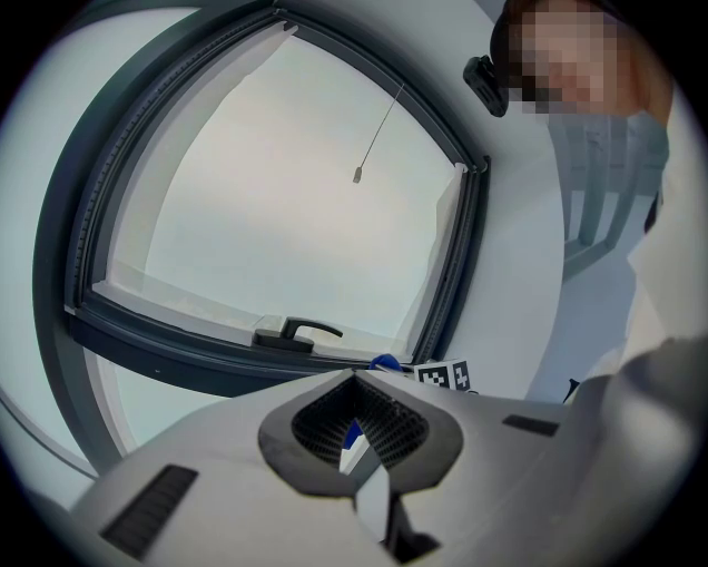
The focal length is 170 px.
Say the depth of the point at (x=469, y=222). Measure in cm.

46.8 centimetres

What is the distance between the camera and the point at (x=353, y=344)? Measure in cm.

41.2 centimetres

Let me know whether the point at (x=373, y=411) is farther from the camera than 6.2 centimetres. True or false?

True

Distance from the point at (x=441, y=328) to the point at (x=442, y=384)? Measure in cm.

26.2 centimetres

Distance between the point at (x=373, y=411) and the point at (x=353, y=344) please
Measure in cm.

34.2 centimetres

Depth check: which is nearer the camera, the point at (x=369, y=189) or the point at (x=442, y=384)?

The point at (x=442, y=384)

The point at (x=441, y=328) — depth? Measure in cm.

45.6 centimetres

